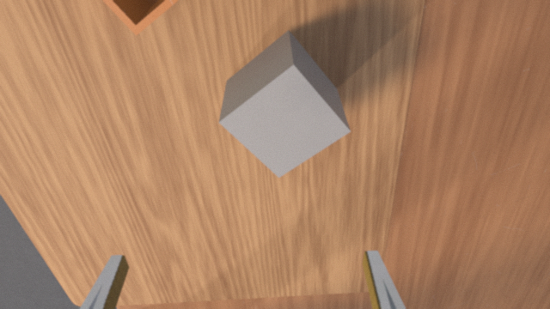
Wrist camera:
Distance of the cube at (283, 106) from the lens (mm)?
169 mm
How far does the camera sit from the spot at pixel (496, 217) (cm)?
27.6 cm
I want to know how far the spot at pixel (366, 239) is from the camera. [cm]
28.6 cm
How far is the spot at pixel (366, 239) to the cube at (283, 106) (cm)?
15.8 cm
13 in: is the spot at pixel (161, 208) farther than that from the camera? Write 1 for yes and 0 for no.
0
